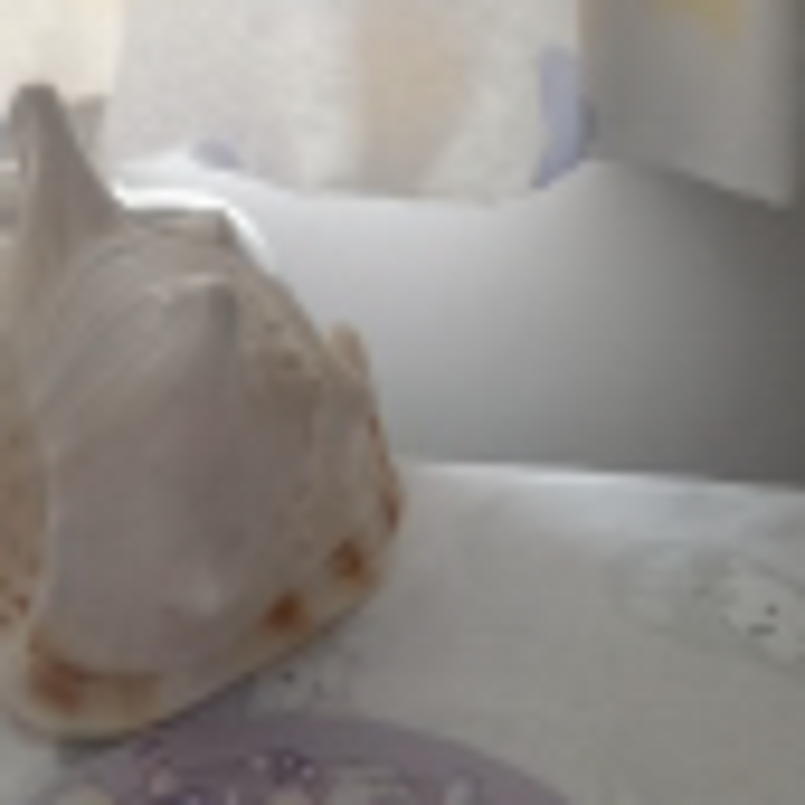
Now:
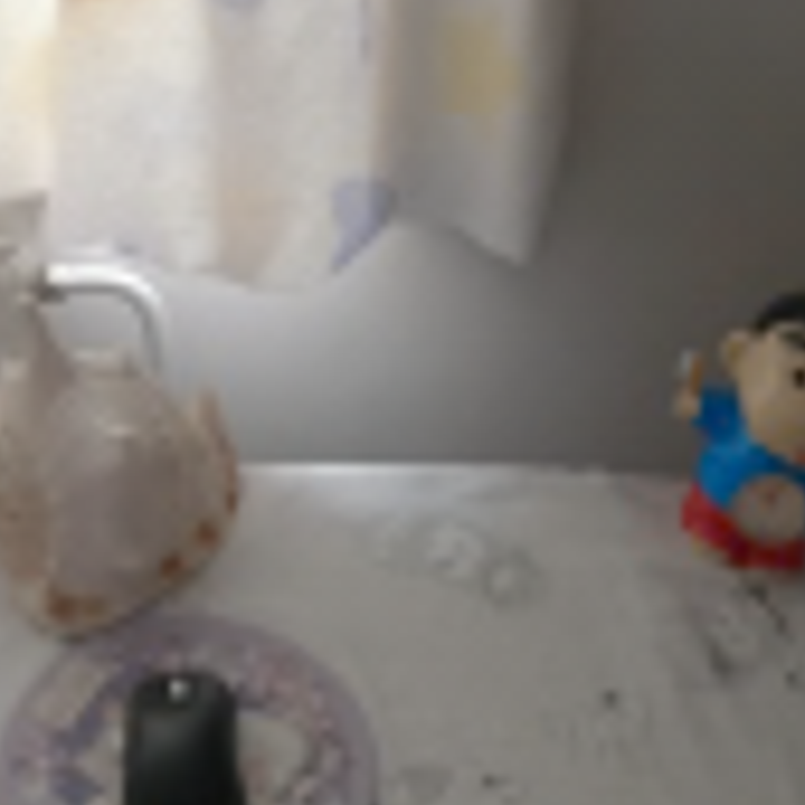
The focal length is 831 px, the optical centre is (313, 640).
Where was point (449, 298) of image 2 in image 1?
[664, 271]
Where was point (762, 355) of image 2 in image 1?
out of view
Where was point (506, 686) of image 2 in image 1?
out of view
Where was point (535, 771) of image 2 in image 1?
out of view
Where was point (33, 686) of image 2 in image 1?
out of view
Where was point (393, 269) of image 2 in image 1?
[592, 224]
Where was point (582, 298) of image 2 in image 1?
out of view
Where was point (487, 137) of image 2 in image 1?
[728, 35]
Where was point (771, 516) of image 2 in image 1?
out of view
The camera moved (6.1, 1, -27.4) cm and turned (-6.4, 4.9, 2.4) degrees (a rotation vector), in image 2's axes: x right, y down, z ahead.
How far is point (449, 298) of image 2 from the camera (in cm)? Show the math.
In image 1: (664, 271)
Lens distortion: too large to triangulate
Depth by eye ≈ 78.3 cm
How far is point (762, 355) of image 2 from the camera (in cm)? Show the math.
In image 1: out of view, so can't triangulate
Depth by eye ≈ 49.6 cm
